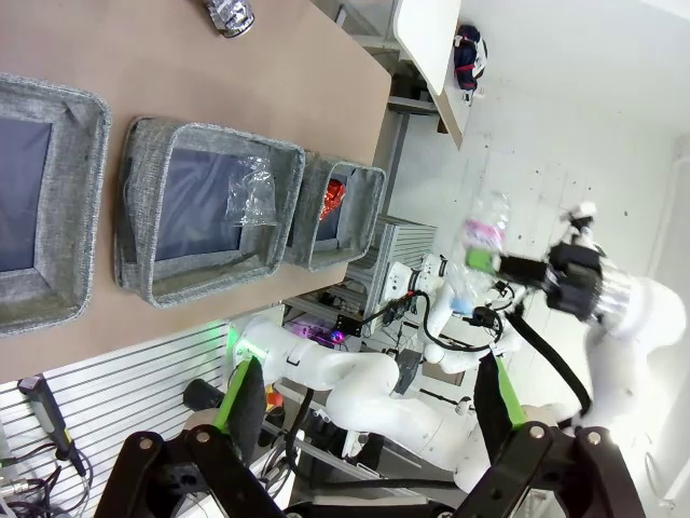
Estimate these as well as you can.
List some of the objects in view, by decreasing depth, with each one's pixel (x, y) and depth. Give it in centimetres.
- gray fabric basket: [346, 236], 99.9 cm
- red foil package: [335, 192], 81.6 cm
- clear plastic packaging: [250, 202], 63.6 cm
- black handheld tool: [36, 387], 44.3 cm
- gray fabric basket: [150, 144], 37.2 cm
- gray fabric basket: [52, 189], 32.3 cm

